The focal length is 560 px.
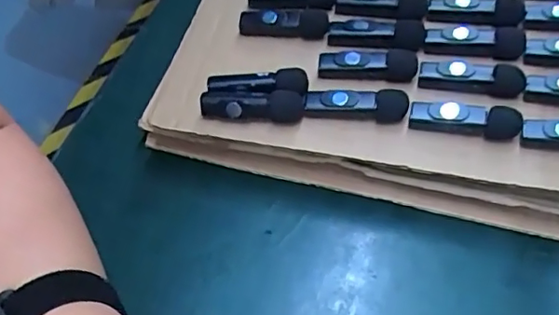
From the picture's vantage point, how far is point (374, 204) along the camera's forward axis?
37.3 centimetres

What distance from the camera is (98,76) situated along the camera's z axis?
1.42 meters

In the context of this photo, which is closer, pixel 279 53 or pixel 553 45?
pixel 553 45

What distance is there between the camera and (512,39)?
0.37 meters

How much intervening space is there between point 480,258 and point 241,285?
0.487ft

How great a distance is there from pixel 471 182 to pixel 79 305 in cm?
22.7

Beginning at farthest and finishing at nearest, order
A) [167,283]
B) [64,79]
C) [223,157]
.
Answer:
[64,79]
[223,157]
[167,283]

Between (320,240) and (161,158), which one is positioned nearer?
(320,240)

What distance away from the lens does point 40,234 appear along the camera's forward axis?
30.9 centimetres

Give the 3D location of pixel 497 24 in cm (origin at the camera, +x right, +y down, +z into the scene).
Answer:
(14.8, -9.1, 38.0)

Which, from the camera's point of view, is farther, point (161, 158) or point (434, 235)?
point (161, 158)

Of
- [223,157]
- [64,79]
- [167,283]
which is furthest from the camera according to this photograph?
[64,79]

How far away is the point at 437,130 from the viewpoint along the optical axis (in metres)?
0.34

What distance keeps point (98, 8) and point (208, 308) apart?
141.7 centimetres

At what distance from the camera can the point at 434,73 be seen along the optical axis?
1.173ft

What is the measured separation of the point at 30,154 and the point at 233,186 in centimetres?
13.1

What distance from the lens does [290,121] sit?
1.163 feet

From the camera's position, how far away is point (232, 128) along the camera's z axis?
0.36m

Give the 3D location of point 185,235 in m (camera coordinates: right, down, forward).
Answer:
(-0.061, 0.050, 0.361)

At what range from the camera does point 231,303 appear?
1.104ft

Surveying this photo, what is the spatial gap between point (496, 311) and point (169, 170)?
232 millimetres

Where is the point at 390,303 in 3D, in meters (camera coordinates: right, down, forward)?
(0.067, 0.088, 0.335)

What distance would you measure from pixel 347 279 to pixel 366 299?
0.054 ft
